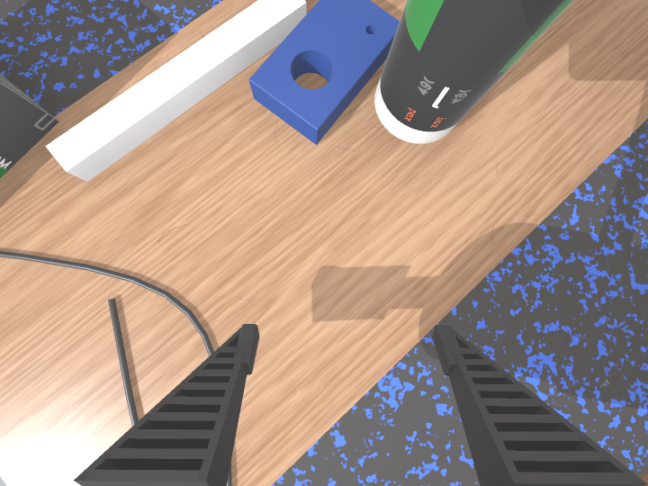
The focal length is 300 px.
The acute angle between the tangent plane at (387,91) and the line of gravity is 0 deg.
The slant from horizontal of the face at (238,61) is 90 deg.
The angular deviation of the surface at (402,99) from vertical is 0 deg.
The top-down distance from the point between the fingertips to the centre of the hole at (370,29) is 17 centimeters.
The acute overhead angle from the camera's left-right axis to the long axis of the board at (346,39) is 53 deg.
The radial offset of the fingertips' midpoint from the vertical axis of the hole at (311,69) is 14 centimeters.
